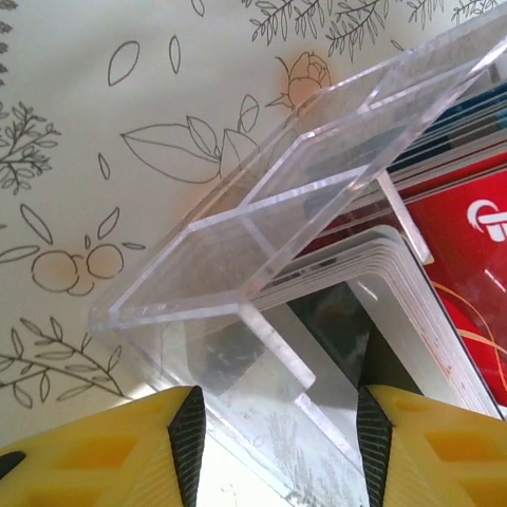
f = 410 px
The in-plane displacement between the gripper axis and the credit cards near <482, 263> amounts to 0.04 metres to the right and 0.03 metres up.
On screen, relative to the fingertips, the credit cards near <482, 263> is higher.
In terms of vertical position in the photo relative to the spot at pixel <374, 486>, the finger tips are further up.
